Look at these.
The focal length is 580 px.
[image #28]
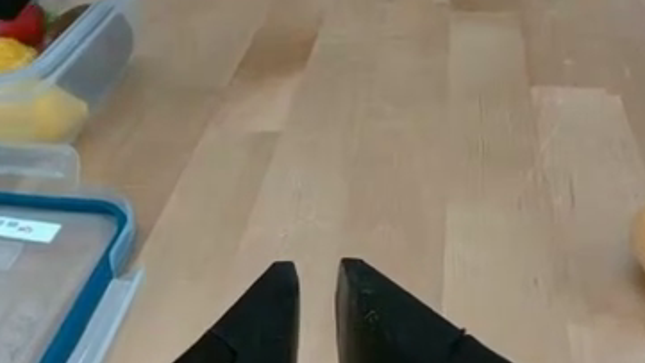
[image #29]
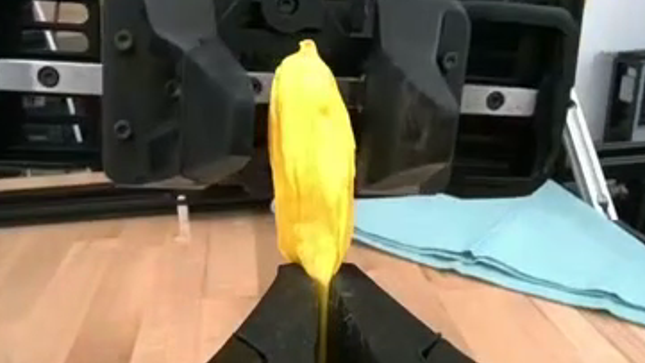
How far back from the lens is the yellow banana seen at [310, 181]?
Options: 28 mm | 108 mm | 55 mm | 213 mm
108 mm
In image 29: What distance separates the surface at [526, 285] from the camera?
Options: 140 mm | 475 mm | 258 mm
475 mm
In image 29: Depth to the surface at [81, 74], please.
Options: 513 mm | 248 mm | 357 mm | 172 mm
172 mm
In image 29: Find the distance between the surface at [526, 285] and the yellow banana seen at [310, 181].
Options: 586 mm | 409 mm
409 mm
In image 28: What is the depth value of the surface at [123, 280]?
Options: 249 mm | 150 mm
249 mm
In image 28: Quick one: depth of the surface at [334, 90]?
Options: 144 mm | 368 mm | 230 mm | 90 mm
368 mm
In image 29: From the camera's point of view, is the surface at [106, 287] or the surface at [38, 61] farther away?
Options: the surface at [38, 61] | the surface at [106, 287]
the surface at [106, 287]
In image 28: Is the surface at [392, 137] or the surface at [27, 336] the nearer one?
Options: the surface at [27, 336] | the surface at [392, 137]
the surface at [27, 336]
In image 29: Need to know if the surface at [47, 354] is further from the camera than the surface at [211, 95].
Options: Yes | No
Yes
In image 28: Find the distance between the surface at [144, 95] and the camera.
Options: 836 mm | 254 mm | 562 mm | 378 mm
378 mm
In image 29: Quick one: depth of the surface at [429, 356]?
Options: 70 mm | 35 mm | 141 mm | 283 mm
70 mm
